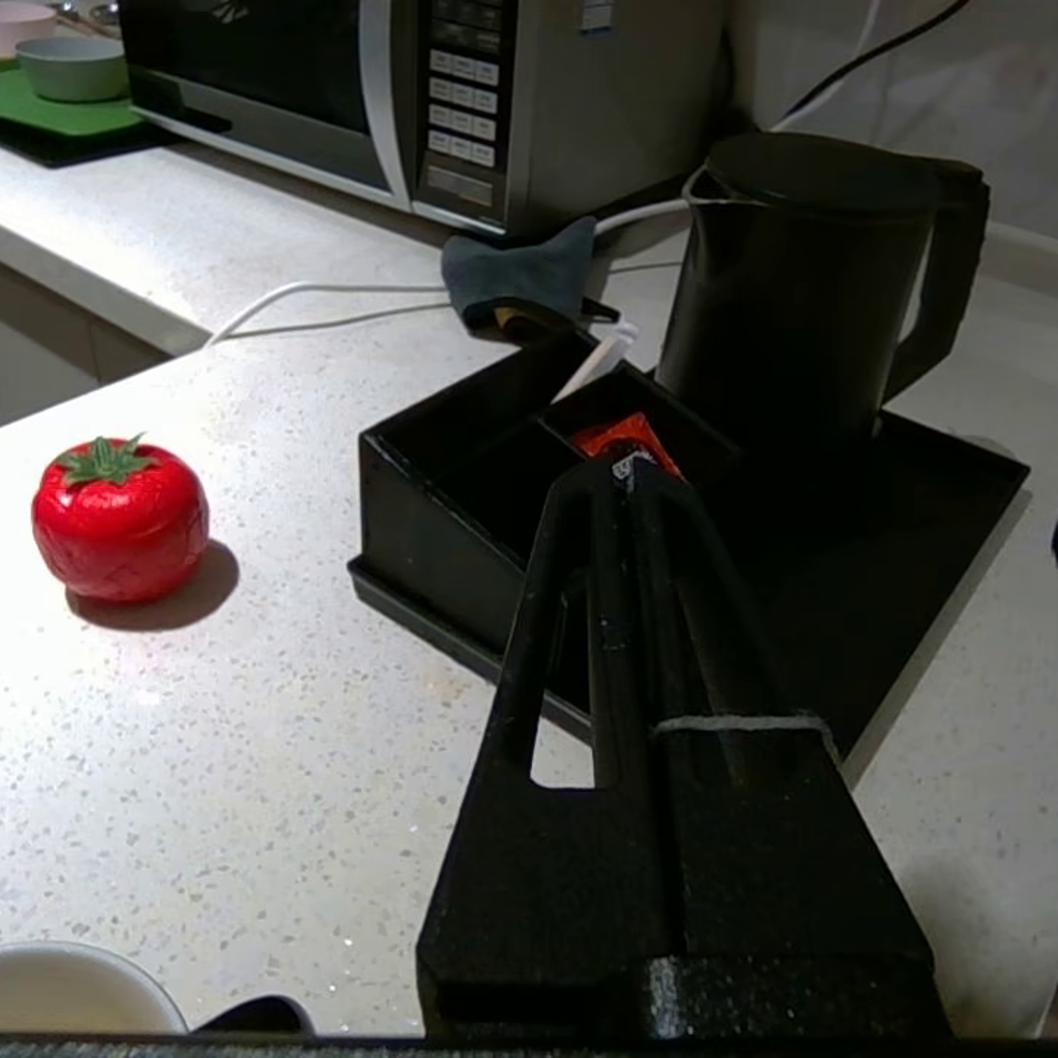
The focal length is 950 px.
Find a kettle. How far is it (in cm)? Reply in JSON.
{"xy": [822, 210], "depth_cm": 42.6}
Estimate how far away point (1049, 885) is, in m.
0.373
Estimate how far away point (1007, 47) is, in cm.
79.8
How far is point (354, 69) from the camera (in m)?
0.733
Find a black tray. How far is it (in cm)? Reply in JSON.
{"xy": [854, 541], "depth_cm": 52.8}
